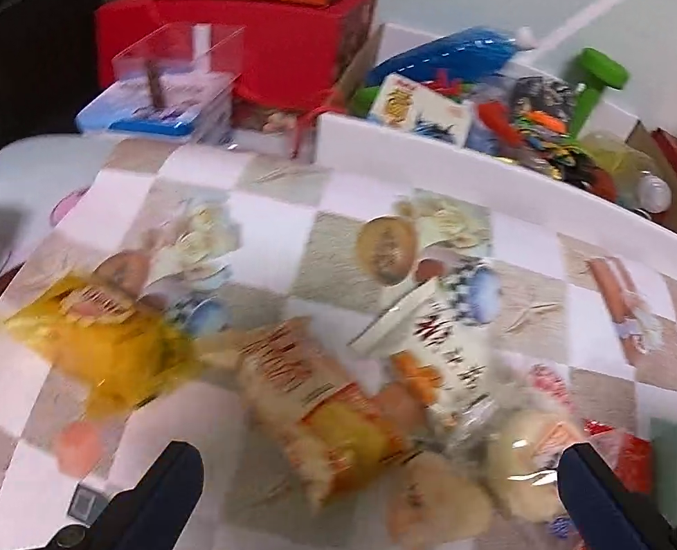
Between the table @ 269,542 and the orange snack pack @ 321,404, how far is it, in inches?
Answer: approx. 2.9 inches
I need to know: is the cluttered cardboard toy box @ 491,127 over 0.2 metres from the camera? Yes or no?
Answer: yes
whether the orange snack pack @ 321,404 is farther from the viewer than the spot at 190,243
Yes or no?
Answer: no
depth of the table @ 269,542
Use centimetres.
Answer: approx. 16.7 centimetres
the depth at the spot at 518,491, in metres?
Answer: approx. 0.162 metres
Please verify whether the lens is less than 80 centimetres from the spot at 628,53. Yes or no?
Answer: yes
